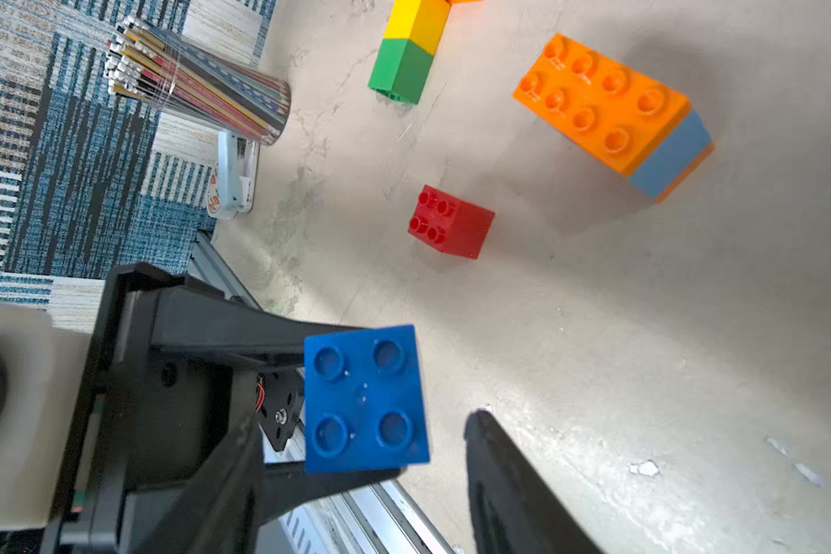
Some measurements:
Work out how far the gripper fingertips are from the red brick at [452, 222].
Around 6.1 in to the red brick at [452, 222].
